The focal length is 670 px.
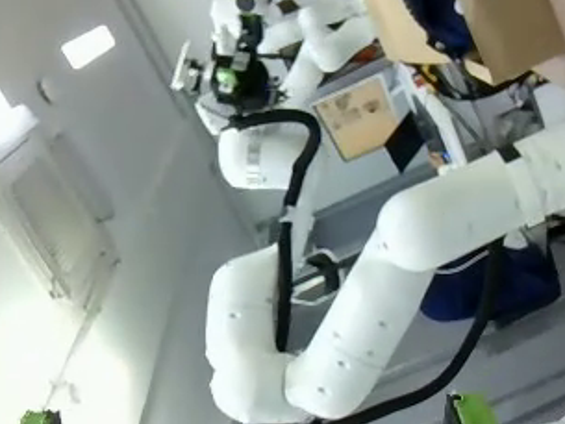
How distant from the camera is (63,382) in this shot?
2580 mm

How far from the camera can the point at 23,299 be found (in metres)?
2.622

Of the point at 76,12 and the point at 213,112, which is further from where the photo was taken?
the point at 76,12

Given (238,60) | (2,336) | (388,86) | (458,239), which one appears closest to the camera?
(458,239)

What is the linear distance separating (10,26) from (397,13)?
336.4 cm

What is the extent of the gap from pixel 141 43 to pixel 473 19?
224.48 inches

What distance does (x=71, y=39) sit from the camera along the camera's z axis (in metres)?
4.408

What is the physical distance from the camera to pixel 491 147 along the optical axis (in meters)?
2.580

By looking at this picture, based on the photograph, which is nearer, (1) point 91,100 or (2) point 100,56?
(1) point 91,100

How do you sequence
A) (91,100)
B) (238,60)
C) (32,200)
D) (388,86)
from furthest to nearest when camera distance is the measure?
(91,100)
(388,86)
(32,200)
(238,60)

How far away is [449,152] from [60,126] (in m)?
2.177

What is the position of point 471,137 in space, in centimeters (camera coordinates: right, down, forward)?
(72.1, -28.3, 249.4)

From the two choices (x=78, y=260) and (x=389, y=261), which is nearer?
(x=389, y=261)

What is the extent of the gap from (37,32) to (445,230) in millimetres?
3734

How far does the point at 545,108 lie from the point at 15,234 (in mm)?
2234

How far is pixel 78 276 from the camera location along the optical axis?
3111 millimetres

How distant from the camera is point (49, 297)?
9.226 ft

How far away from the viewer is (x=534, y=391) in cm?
309.7

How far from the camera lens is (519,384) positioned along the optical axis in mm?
3182

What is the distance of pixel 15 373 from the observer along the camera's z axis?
2.368 m

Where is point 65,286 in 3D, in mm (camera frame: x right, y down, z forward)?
(-984, 335, 2947)

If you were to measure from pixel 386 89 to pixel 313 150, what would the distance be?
2.429 m

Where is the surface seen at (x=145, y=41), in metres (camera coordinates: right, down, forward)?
(-1.247, -1.590, 6.031)
